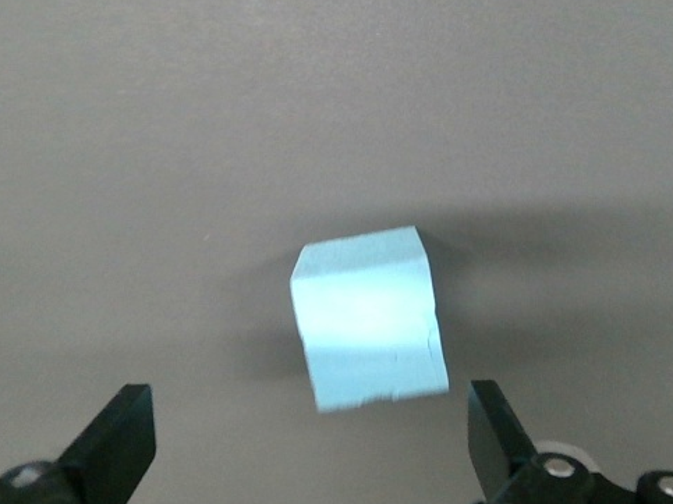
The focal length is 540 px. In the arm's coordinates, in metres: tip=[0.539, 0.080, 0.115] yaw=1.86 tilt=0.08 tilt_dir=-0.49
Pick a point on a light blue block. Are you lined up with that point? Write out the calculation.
Light blue block: at (362, 287)
Going straight down, the gripper lands at: (329, 345)
Gap right in the image ~ 0.014 m
Gap up in the image ~ 0.025 m
Image right, in the arm's axes = (cos(yaw), sin(yaw)) = (cos(1.86), sin(1.86)) = (-0.285, 0.958)
Image up, in the arm's axes = (-sin(yaw), cos(yaw)) = (-0.958, -0.285)
Move = gap right * image right + gap up * image up = 0.014 * (-0.285, 0.958) + 0.025 * (-0.958, -0.285) = (-0.028, 0.006) m
New position = tip + move = (0.539, 0.080) + (-0.028, 0.006) = (0.511, 0.086) m
Length of the move = sqrt((-0.028)**2 + 0.006**2) = 0.029 m
Lined up (within 0.02 m)? 0.029 >= 0.02, so no
